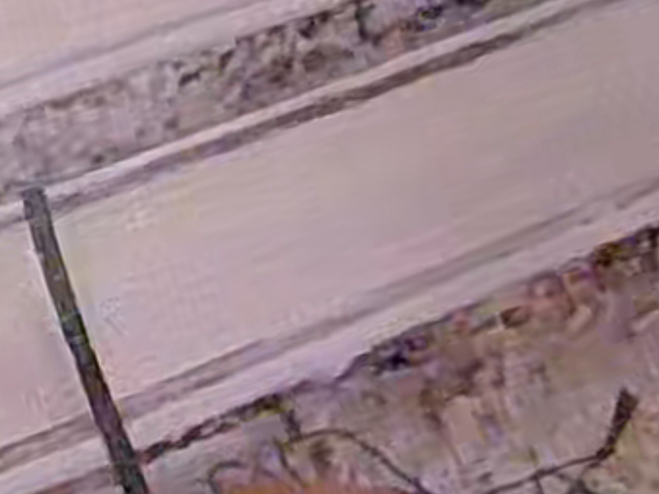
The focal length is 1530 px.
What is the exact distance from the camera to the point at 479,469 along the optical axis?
56.9cm

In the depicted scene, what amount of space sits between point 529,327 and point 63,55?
0.769 ft

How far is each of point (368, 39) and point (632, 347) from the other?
0.21 metres

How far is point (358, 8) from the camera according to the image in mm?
739

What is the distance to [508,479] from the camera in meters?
0.56

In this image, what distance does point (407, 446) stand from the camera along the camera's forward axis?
0.57 meters

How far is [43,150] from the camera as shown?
67.3 centimetres

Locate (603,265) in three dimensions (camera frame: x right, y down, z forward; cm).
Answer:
(11.2, 0.8, 64.2)

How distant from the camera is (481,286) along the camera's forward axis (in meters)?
0.62

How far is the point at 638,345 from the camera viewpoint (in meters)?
0.62

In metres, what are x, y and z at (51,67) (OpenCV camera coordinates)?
(-0.122, -0.079, 0.663)

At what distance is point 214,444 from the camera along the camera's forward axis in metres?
0.57

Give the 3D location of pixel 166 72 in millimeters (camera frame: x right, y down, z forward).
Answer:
(-74, -79, 689)

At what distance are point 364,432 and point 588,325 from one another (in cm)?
10.6

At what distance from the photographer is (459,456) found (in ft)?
1.88
